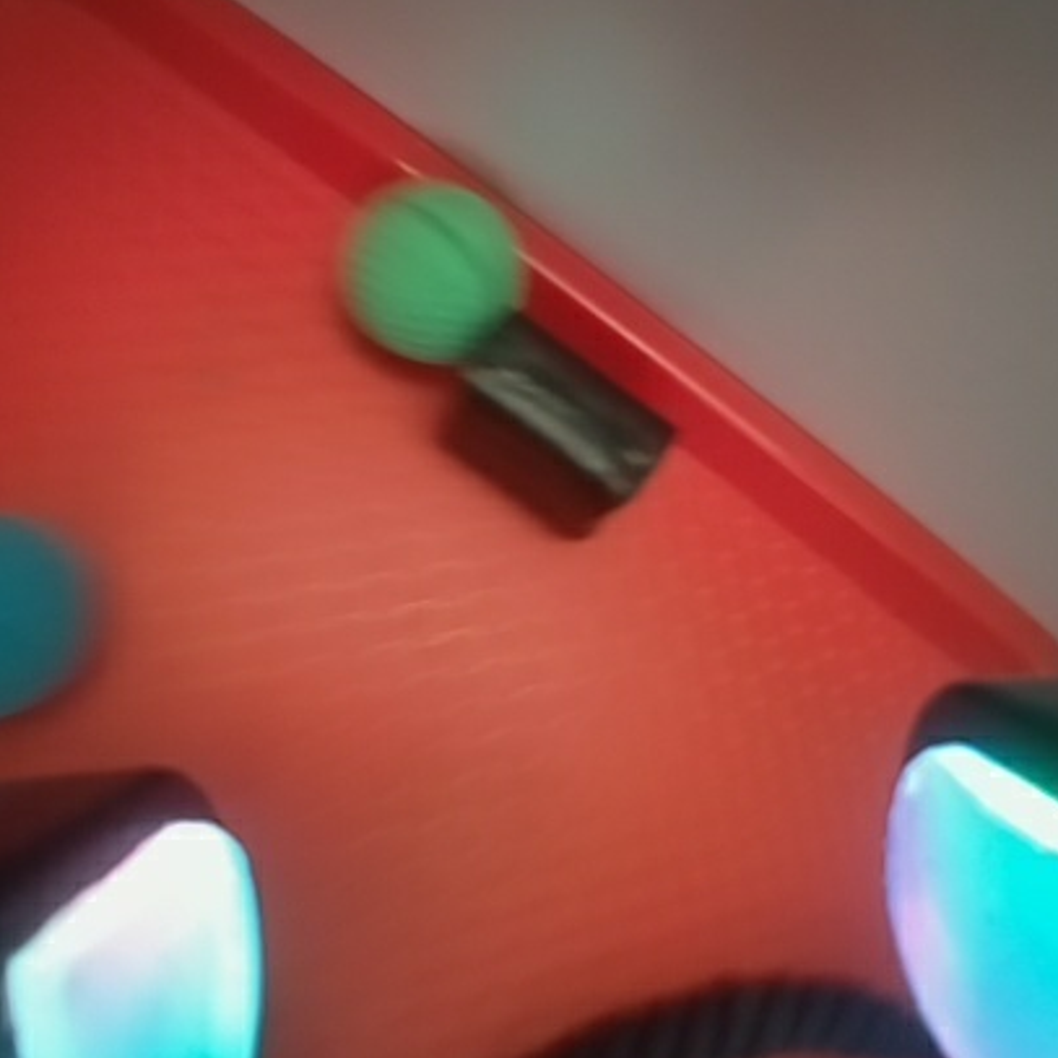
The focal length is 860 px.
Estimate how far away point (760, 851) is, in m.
0.207
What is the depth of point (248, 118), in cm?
20.6
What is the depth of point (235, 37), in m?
0.201
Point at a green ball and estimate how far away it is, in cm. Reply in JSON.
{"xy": [435, 261], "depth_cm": 18.7}
